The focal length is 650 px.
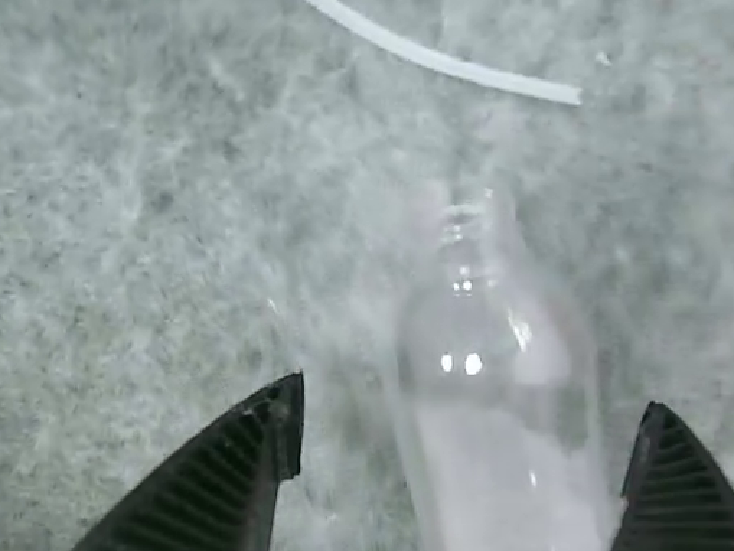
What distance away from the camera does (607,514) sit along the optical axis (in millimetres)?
172

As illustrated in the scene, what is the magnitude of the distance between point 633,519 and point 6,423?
13.8cm

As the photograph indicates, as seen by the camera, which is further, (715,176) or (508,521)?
(508,521)

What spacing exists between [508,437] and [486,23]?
0.316 ft

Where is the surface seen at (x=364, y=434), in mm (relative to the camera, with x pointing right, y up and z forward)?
(-1, -40, 160)

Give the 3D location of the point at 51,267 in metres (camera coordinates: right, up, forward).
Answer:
(-0.068, 0.002, 0.141)

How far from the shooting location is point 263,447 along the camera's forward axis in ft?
0.361

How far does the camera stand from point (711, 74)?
13.3cm

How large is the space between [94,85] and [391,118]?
0.190 feet

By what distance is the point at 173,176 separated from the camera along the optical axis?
0.441ft

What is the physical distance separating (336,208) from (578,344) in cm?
6.6

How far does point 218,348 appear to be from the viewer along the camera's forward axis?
5.87 inches

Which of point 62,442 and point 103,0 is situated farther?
point 62,442

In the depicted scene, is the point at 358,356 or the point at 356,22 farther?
the point at 358,356

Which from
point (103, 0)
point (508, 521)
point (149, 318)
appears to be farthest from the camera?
point (508, 521)

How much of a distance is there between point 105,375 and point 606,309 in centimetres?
11.7

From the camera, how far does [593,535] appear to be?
174mm

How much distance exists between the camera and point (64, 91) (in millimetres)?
128

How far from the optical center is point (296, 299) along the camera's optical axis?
0.145 metres

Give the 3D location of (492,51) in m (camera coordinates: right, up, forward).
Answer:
(0.025, 0.044, 0.129)

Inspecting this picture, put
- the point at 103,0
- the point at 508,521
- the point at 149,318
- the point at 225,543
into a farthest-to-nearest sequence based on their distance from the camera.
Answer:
the point at 508,521
the point at 149,318
the point at 103,0
the point at 225,543

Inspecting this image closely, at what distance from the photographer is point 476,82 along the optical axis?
5.16 inches
